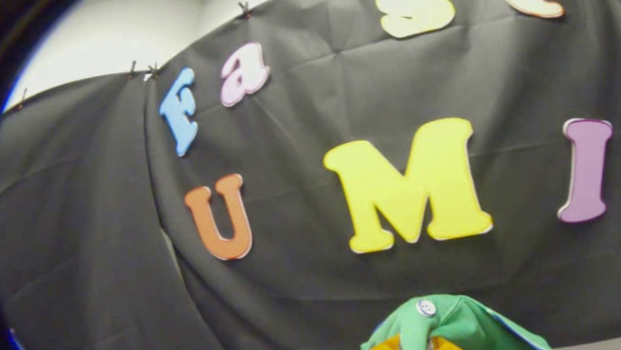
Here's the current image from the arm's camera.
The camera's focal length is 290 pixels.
Query: What's the range from the camera to pixel (225, 104)?
Result: Roughly 35.8 inches from the viewpoint.
Query: Which has the lower depth value, pixel (544, 217) or pixel (205, 304)?
Result: pixel (544, 217)
Query: distance pixel (544, 217) and pixel (477, 149)
Result: My estimate is 9.5 inches.
Query: distance from pixel (447, 224) to pixel (225, 104)?
Result: About 31.0 inches, straight-line.
Query: how far apart pixel (205, 304) and pixel (617, 324)
Result: About 56.5 inches, straight-line.
Query: What distance separates pixel (477, 149) from the camera?
Result: 21.9 inches, roughly.
